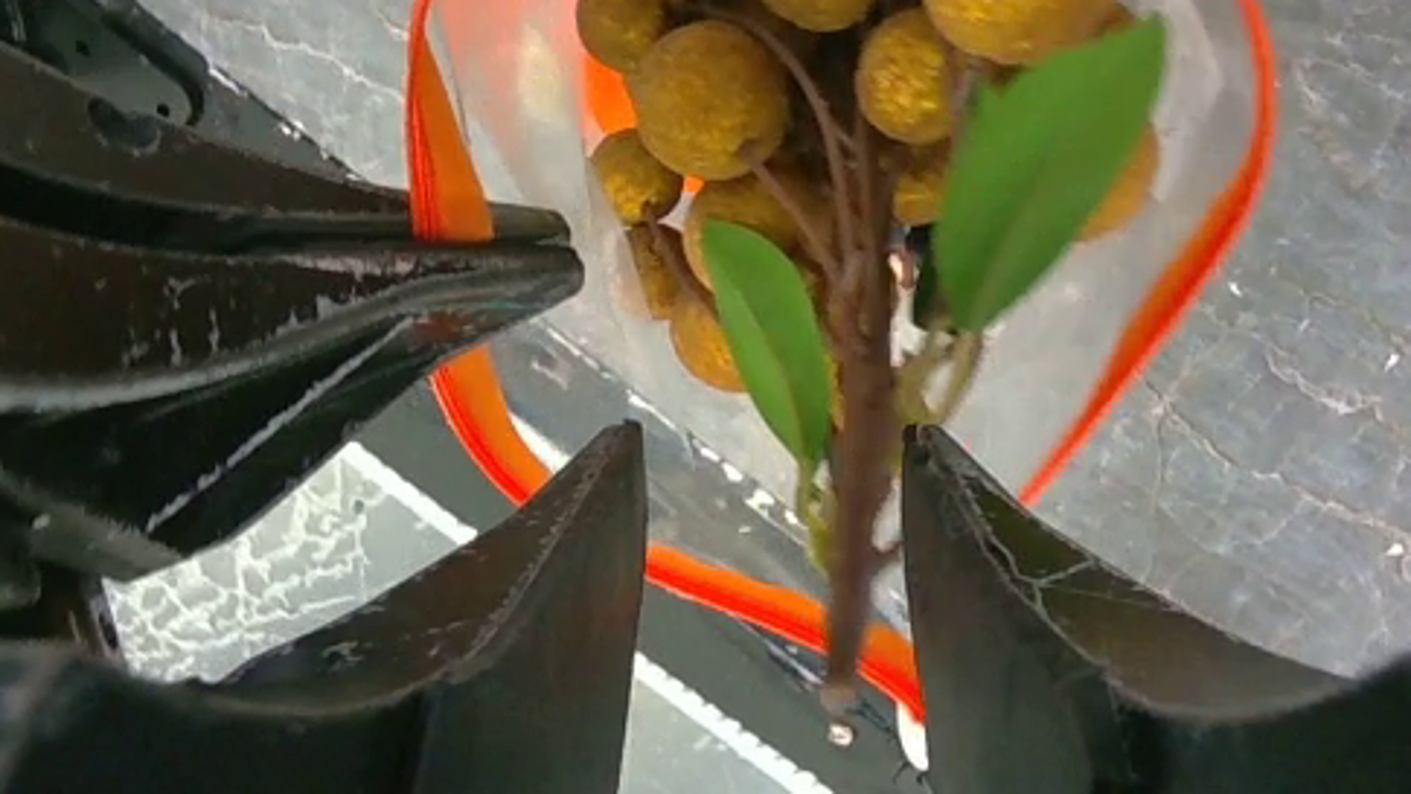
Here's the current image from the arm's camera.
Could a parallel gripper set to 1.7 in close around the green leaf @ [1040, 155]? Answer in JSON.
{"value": true}
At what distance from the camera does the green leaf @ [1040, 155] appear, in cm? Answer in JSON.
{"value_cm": 15.1}
